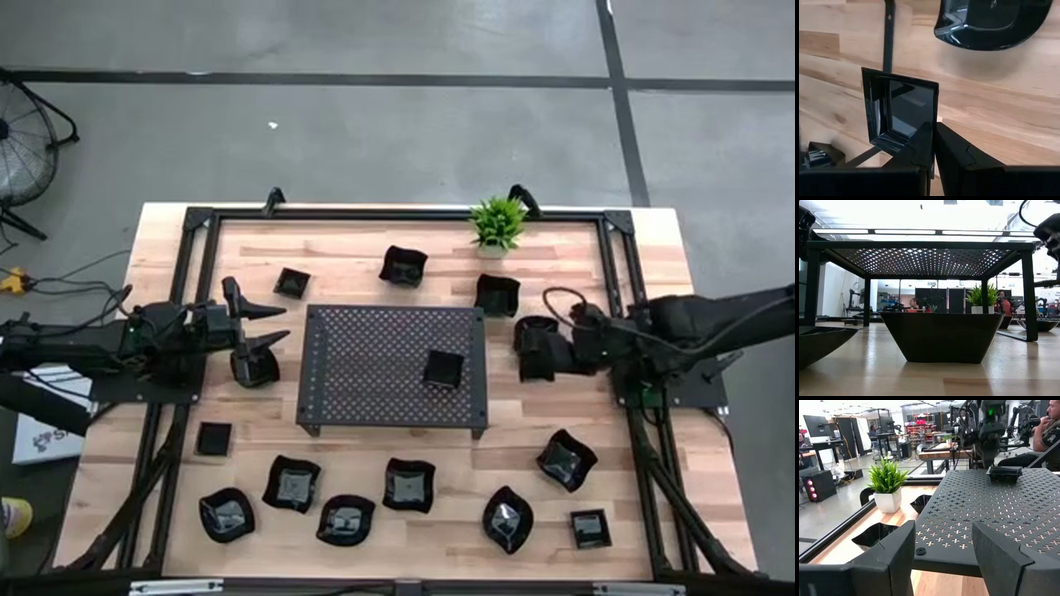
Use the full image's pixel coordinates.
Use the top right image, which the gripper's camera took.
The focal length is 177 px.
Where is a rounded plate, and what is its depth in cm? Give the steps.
Position in the image: (991, 22)
Opposite edges: (935, 25), (1041, 25)
Apparent span = 1041 − 935 = 106 px
True span ≈ 8.9 cm
Depth = focal length × true span / apparent span = 177 × 8.9 / 106 = 14.9 cm
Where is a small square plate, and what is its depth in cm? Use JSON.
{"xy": [901, 111], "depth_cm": 13.3}
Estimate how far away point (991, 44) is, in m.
0.157
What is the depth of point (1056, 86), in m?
0.157
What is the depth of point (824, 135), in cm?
37.2
